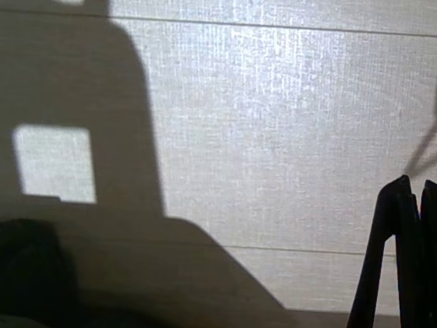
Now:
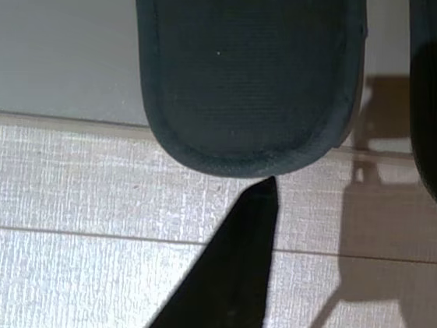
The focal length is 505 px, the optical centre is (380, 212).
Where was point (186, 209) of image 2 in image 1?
out of view
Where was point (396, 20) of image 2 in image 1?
out of view
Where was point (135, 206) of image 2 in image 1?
out of view
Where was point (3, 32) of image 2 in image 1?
out of view
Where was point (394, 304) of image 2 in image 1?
out of view
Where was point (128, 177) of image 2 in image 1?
out of view
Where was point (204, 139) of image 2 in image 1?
out of view
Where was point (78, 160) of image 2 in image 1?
out of view
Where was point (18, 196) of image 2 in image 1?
out of view
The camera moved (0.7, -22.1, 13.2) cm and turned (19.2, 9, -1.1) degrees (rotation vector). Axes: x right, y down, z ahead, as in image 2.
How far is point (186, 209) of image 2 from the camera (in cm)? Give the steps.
In image 1: out of view, so can't triangulate
Depth: about 26.2 cm
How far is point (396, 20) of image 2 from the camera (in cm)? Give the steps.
In image 1: out of view, so can't triangulate
Depth: about 18.6 cm
